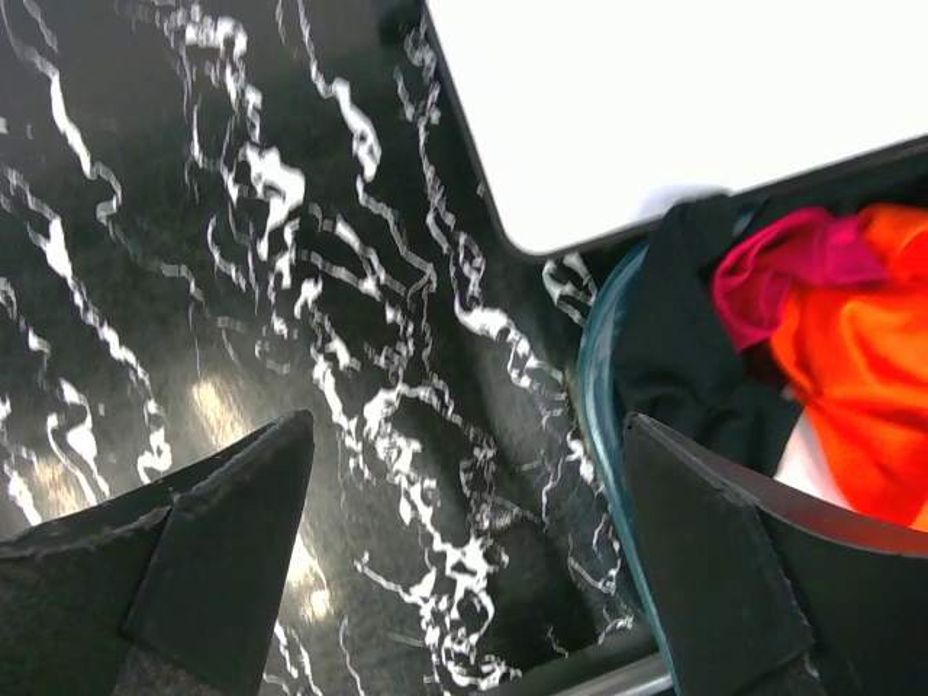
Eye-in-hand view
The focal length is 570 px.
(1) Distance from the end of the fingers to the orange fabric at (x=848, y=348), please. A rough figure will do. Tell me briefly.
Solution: Something like 18 centimeters.
